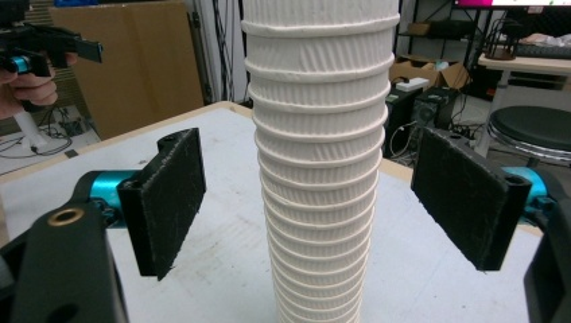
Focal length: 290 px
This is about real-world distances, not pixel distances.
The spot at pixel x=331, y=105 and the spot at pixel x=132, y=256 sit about 14 inches from each other.
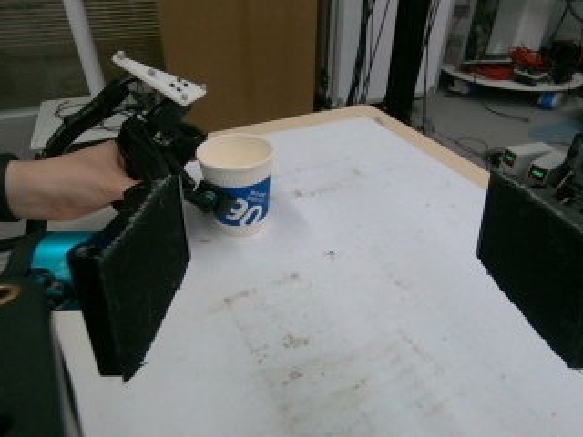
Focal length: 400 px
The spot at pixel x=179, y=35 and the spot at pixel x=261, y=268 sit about 65 inches from each other.
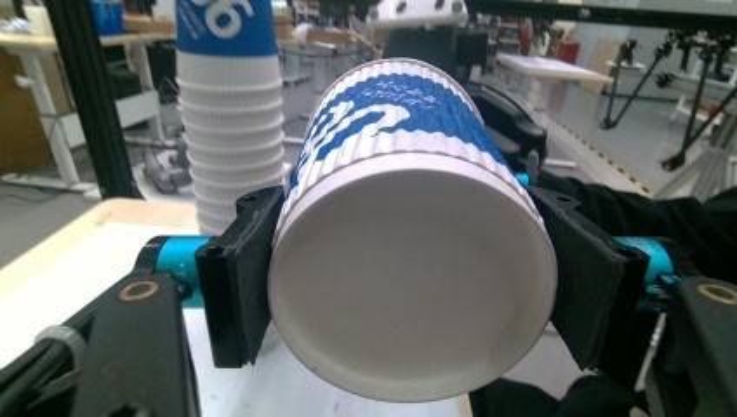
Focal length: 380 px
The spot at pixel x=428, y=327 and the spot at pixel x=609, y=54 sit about 283 inches from each other.
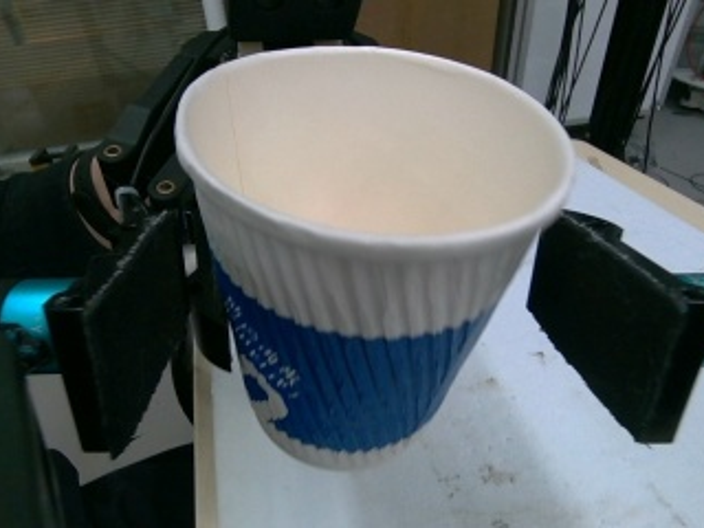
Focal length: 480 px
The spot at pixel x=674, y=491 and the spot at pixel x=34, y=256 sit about 16 inches from each other.
